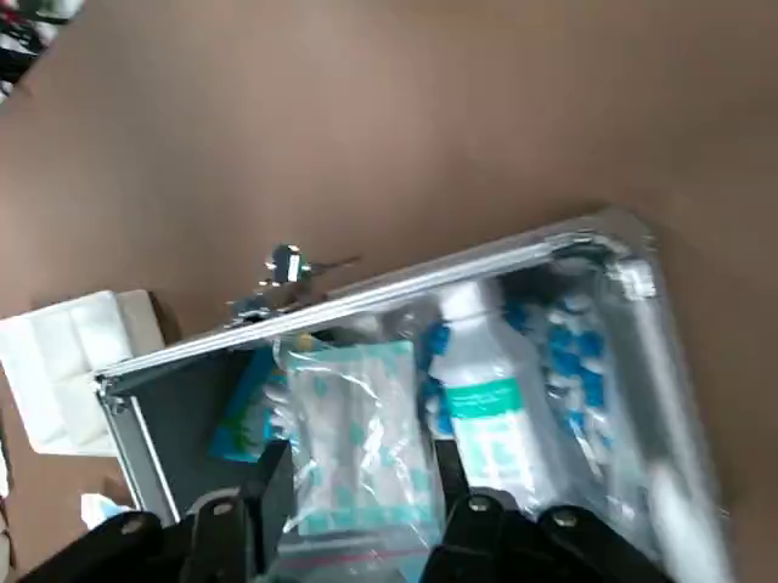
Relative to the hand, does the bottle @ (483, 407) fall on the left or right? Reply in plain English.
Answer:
Relative to my fingers, the bottle @ (483, 407) is on my right.
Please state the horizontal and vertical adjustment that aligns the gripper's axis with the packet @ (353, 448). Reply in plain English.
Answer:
The sideways and vertical offset from the gripper's axis to the packet @ (353, 448) is 10 mm to the left and 29 mm down.
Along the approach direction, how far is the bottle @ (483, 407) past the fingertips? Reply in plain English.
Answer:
Ignoring sideways offset, the bottle @ (483, 407) is ahead of the fingertips along the approach axis by 42 mm.
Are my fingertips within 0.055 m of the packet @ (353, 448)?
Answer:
No.
